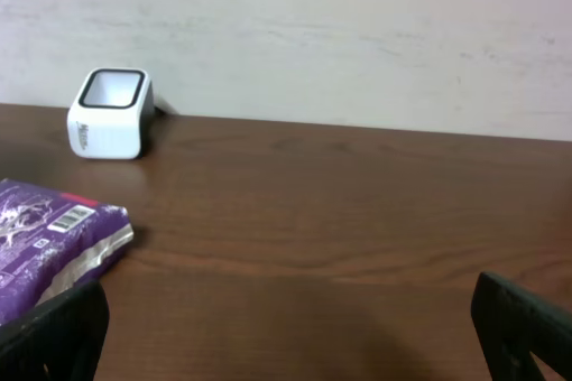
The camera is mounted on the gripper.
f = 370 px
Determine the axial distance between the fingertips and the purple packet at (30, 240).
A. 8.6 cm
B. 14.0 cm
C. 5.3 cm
B.

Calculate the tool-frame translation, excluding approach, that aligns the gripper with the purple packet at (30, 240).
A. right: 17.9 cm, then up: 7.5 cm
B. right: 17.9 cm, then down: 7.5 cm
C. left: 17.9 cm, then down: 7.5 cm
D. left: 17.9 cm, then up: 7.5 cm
C.

